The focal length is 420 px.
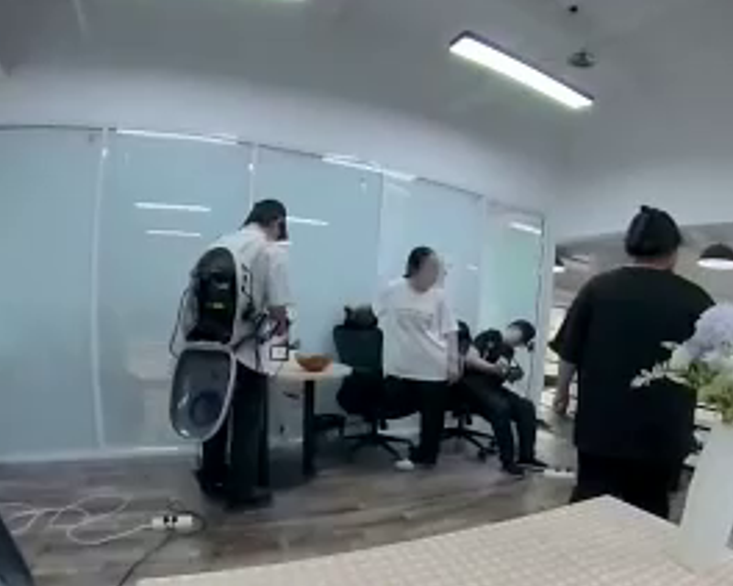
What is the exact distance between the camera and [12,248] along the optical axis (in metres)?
2.396

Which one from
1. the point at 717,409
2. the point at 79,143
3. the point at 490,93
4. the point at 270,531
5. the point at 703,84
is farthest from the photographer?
the point at 490,93

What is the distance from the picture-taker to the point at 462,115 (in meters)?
3.963

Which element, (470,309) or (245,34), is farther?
(470,309)

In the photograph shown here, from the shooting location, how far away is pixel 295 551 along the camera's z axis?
1.642m

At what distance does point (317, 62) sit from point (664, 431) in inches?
137.45

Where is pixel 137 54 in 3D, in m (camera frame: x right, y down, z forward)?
(-1.638, -1.809, 2.795)

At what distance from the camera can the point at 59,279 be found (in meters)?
2.524

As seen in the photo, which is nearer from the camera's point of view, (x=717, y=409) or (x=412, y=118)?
(x=717, y=409)

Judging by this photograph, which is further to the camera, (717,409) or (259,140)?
(259,140)

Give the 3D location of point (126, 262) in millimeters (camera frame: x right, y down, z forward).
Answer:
(-1646, -264, 2726)

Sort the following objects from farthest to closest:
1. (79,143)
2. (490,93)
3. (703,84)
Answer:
(490,93) → (703,84) → (79,143)

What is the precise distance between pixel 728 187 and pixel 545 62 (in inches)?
75.47

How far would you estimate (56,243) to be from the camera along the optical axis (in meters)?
2.532

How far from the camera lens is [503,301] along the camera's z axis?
13.763 ft

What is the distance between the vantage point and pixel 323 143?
11.114 ft

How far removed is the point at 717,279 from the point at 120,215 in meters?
7.741

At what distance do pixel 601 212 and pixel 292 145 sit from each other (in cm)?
305.9

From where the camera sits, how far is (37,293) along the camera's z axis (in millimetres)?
2450

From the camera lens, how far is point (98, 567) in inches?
51.43

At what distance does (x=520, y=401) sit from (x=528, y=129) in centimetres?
296.5

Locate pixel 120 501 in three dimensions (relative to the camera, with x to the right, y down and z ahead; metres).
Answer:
(-1.398, 1.100, 1.950)

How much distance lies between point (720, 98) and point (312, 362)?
13.174 feet
